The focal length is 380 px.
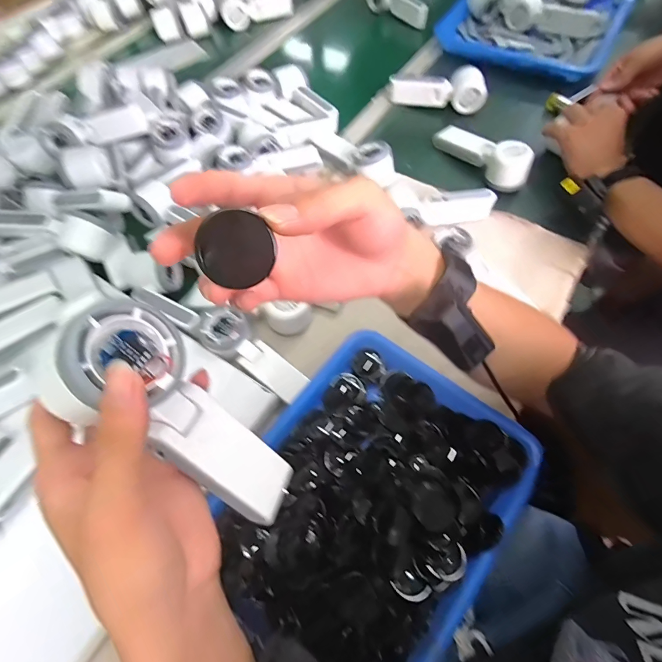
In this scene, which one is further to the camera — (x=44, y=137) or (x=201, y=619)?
(x=44, y=137)

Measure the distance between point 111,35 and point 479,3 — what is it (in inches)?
33.57

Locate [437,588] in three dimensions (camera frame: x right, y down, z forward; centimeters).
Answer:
(9.8, 23.7, 34.5)

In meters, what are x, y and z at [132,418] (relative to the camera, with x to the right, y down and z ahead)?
(-0.086, 0.038, 0.163)

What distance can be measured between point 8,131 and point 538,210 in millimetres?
899

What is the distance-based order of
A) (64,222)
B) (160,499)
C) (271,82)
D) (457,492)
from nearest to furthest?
(160,499), (457,492), (64,222), (271,82)

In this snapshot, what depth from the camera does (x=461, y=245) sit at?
19.50 inches

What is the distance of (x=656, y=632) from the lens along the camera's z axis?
0.257 metres

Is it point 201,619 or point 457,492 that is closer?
point 201,619

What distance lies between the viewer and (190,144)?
626 millimetres

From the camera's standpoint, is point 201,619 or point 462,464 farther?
point 462,464

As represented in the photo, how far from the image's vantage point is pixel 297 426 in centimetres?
43.8

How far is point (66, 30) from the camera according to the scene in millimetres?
902

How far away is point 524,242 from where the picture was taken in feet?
1.801

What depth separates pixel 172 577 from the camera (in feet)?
0.601

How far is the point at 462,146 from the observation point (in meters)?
0.616

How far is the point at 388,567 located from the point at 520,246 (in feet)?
1.486

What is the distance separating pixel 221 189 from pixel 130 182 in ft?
1.766

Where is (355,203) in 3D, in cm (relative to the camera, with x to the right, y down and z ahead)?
(1.3, -6.9, 20.4)

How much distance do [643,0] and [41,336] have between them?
4.652 feet

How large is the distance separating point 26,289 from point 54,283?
35 mm

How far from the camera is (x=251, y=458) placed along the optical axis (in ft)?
0.798

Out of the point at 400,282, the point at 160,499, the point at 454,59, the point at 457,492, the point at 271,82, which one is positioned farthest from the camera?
the point at 454,59
